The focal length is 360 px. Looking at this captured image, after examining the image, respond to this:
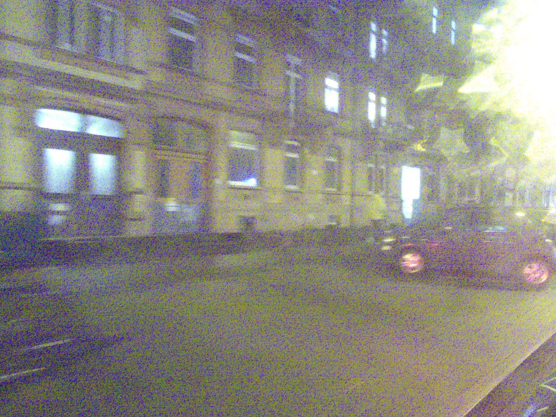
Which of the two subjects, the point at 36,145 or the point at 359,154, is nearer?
the point at 36,145

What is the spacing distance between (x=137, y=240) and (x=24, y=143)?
3.78 metres

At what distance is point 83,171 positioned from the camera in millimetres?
10374

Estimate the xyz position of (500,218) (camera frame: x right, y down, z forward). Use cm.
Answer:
(458, 20, 760)

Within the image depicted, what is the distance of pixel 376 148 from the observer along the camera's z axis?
61.9 ft

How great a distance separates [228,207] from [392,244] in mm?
7170

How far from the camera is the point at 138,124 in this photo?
36.4 ft

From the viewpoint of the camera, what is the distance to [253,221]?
39.4 ft

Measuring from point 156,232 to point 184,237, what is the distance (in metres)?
1.34

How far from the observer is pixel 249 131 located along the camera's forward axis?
1449cm

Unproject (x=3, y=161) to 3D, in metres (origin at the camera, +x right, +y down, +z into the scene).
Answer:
(-7.00, -1.16, 8.89)

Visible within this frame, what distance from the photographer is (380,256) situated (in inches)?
324

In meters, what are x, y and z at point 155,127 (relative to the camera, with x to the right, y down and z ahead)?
(-4.89, -3.10, 14.14)

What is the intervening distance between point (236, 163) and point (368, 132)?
7434 mm

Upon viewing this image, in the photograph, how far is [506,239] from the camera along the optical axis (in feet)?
24.2

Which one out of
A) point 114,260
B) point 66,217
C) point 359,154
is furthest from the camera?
point 359,154

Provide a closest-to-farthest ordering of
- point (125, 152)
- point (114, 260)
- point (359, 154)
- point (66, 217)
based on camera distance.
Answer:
point (114, 260) → point (66, 217) → point (125, 152) → point (359, 154)

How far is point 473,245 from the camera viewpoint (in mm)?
7491

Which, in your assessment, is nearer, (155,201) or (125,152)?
(125,152)

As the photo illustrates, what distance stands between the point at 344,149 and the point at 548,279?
12004 millimetres

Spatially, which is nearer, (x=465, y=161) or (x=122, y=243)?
(x=122, y=243)

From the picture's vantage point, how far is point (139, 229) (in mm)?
11180

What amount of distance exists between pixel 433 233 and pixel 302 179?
30.1 feet
